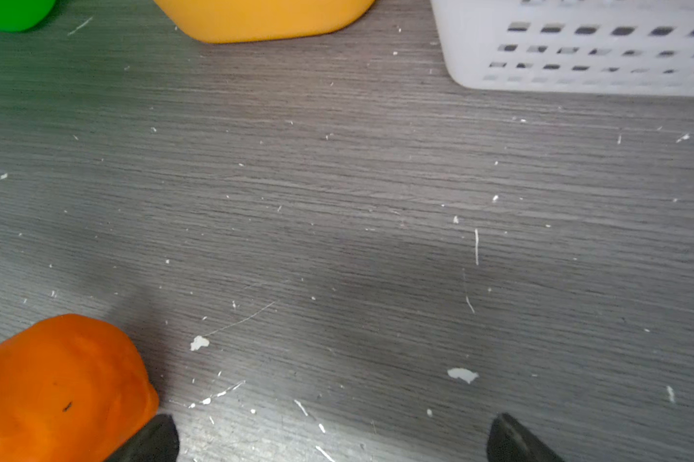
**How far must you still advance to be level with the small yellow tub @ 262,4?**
Counting only the direction the gripper points, the small yellow tub @ 262,4 is ahead of the jaw tips by 14.0 cm.

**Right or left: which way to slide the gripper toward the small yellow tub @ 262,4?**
To reach the small yellow tub @ 262,4, the hand has to go left.

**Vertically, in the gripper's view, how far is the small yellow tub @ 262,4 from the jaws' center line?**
On the wrist cam picture, the small yellow tub @ 262,4 is away from where the fingers aim, vertically, by 11.6 cm up.

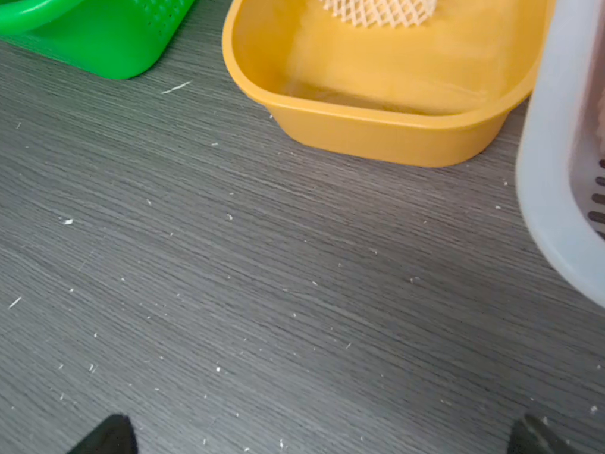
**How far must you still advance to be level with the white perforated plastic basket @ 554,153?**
Counting only the direction the gripper points, the white perforated plastic basket @ 554,153 is ahead of the jaw tips by 4.6 cm.

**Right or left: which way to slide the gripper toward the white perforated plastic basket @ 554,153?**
To reach the white perforated plastic basket @ 554,153, the hand has to go right.

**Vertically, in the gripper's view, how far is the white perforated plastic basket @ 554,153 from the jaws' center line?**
On the wrist cam picture, the white perforated plastic basket @ 554,153 is away from where the fingers aim, vertically, by 4.9 cm up.

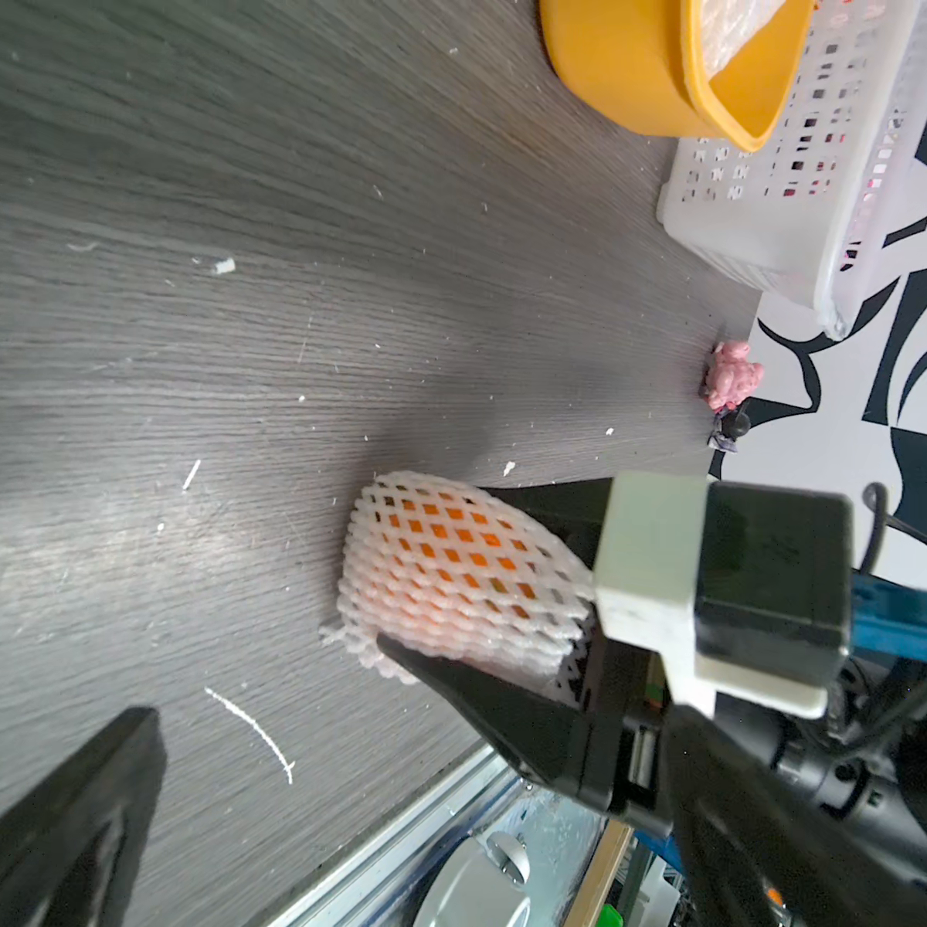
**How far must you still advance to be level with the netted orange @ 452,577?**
Counting only the direction the gripper points, the netted orange @ 452,577 is ahead of the jaw tips by 7.6 cm.

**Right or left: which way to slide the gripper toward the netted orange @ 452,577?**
To reach the netted orange @ 452,577, the hand has to go right.

